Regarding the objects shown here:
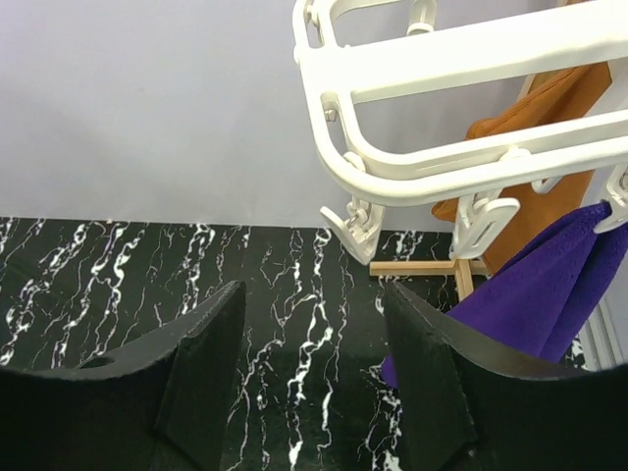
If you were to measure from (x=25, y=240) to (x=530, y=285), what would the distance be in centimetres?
82.6

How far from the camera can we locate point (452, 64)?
0.158m

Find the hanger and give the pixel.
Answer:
[471,54]

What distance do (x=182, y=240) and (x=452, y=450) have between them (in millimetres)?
660

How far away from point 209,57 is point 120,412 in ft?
1.339

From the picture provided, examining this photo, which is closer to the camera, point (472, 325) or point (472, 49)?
point (472, 49)

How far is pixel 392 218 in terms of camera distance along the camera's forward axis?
2.048 ft

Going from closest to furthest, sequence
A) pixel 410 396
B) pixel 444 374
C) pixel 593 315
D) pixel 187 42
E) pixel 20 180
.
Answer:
pixel 444 374 < pixel 410 396 < pixel 187 42 < pixel 593 315 < pixel 20 180

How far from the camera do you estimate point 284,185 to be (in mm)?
574

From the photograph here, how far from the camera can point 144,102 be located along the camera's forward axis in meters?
0.453

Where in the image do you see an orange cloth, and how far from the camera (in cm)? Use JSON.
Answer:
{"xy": [535, 103], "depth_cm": 27.8}

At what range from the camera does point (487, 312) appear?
0.949 feet

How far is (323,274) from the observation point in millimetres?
620

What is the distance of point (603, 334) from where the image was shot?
54.0 cm

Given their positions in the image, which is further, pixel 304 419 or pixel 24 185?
pixel 24 185

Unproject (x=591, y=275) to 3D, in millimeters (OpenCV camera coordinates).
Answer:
(167, 22, 232)

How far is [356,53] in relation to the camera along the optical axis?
0.163 metres

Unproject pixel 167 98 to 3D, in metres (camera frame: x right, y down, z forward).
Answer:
(-0.176, -0.165, 0.446)

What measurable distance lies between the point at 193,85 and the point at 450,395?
439 mm
